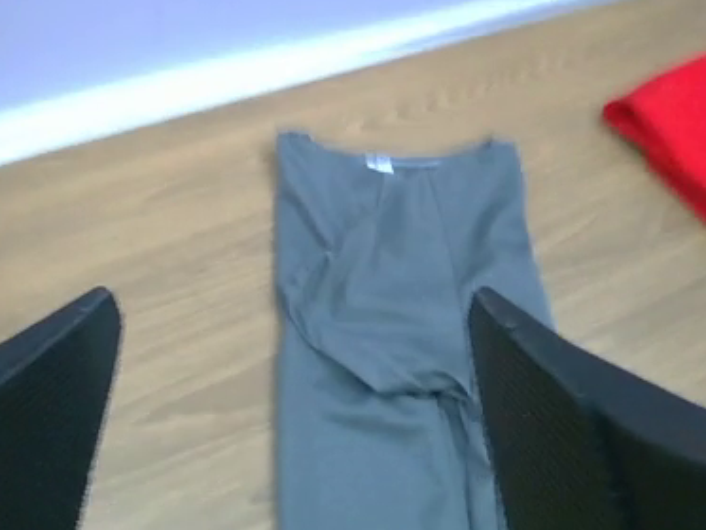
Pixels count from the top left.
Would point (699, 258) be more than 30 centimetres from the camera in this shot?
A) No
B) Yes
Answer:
B
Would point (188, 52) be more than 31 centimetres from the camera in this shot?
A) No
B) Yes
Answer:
B
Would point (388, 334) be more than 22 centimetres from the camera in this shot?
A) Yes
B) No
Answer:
A
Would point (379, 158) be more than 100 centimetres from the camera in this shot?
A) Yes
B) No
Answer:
B
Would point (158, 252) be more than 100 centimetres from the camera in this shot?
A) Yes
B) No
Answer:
B
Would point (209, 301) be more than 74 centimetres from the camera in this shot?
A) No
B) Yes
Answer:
A
